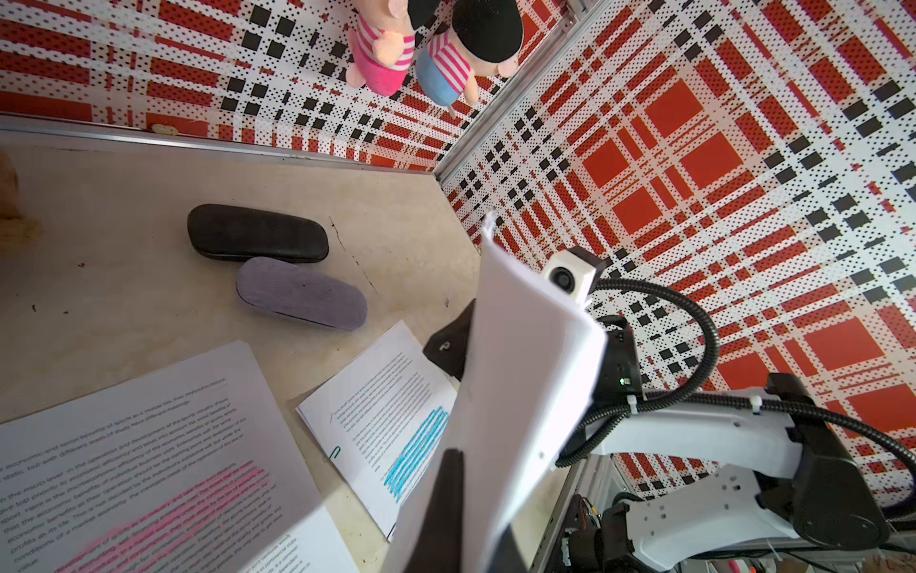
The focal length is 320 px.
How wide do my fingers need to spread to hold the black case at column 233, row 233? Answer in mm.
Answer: Probably around 59 mm.
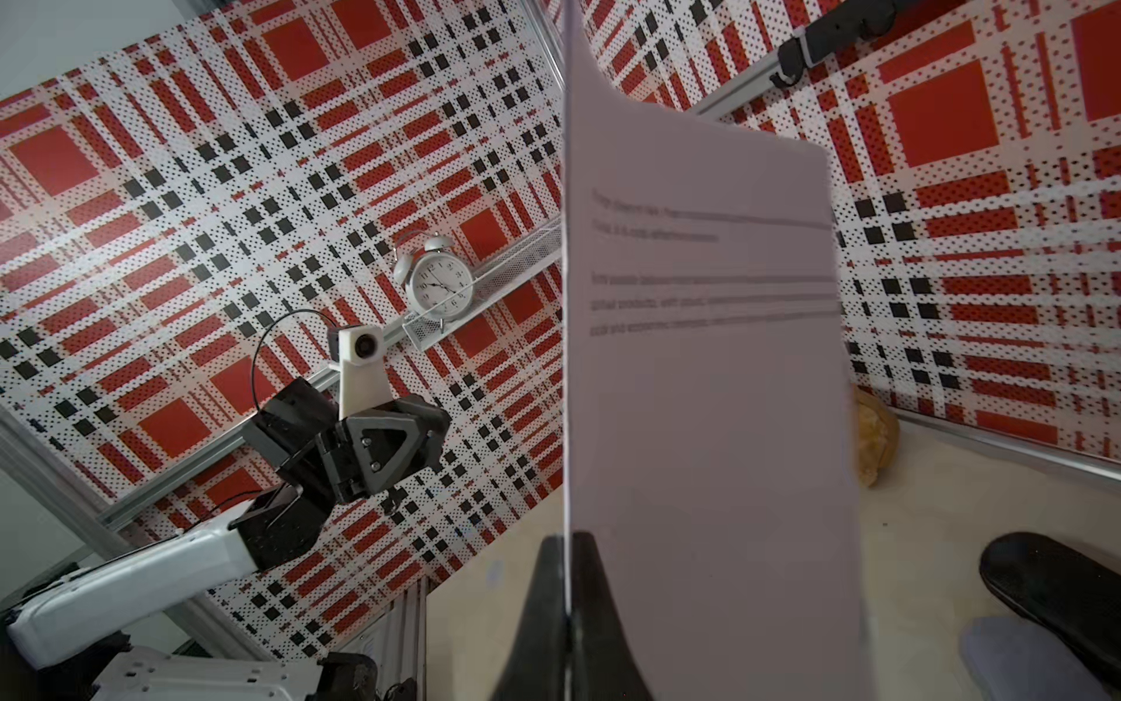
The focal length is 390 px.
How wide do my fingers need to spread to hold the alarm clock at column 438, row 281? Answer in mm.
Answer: Probably around 111 mm.
